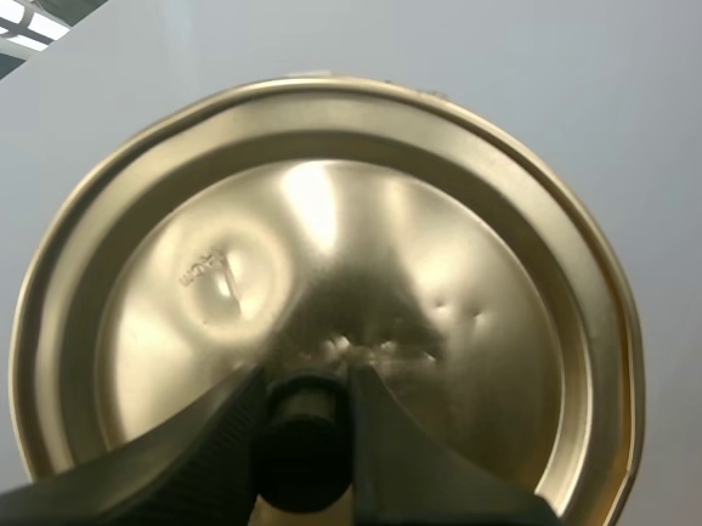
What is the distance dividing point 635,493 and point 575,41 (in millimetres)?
459

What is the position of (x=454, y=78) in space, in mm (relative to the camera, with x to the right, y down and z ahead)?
(75, -133, 339)

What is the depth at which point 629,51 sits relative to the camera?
1.127 feet

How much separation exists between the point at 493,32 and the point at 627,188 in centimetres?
16.7

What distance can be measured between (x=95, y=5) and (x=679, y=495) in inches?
29.16

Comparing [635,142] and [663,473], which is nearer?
[635,142]

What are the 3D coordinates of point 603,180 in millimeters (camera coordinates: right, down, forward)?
(201, -66, 372)

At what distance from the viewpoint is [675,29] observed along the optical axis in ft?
1.127

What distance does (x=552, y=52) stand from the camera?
339mm

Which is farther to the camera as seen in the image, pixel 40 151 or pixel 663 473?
pixel 663 473

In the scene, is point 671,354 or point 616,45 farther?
point 671,354

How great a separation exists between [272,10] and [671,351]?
0.460m

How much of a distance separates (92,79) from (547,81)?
13.43 inches

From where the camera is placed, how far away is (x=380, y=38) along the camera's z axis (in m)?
0.339

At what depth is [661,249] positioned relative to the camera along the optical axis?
15.83 inches

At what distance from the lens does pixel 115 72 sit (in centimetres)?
35.9

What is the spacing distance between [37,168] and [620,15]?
45.4cm

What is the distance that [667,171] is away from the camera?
0.379m

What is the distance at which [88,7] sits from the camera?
388 millimetres

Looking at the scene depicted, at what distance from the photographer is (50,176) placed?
37.2cm

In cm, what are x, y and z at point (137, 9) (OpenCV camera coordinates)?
(-15.8, -18.8, 35.1)
